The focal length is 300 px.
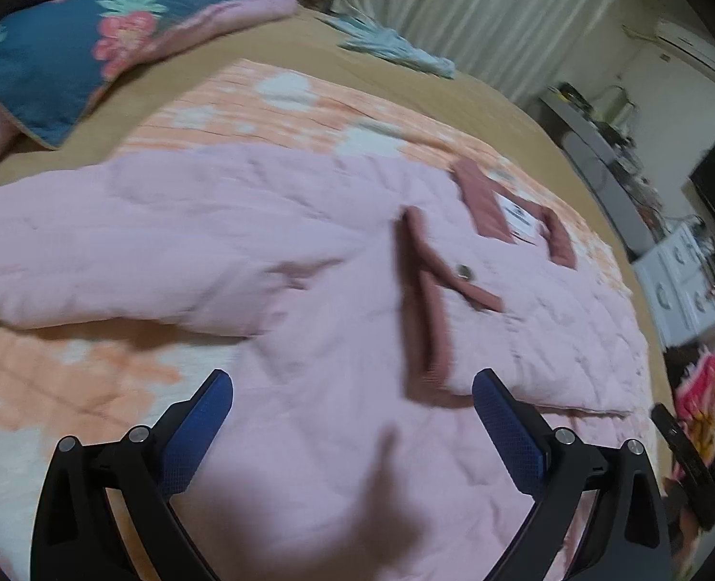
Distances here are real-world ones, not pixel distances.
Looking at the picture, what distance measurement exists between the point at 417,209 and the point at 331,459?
0.586 ft

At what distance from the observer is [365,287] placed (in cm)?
19.6

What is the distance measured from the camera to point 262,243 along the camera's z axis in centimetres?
17.5

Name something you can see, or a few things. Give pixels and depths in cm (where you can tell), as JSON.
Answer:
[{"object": "floral teal pillow", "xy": [63, 59]}, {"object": "pink quilted jacket", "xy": [303, 255], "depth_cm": 18.0}]

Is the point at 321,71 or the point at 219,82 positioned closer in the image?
the point at 219,82

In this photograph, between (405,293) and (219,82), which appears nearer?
(405,293)

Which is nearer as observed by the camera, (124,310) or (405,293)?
(124,310)

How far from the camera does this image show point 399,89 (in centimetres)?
55.8

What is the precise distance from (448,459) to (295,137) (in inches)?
14.01

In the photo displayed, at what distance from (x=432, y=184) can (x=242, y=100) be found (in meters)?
0.283

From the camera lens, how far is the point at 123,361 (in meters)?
0.138

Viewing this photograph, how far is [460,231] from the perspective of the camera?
0.219 metres

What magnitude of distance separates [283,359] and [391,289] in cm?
9.0

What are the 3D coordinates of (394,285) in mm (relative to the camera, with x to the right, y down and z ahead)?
(26, -3, 209)

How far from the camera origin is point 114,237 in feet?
0.456

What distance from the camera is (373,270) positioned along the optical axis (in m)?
0.208

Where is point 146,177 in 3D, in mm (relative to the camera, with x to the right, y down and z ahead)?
(-169, -91, 181)

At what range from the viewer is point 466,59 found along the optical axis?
1803 mm
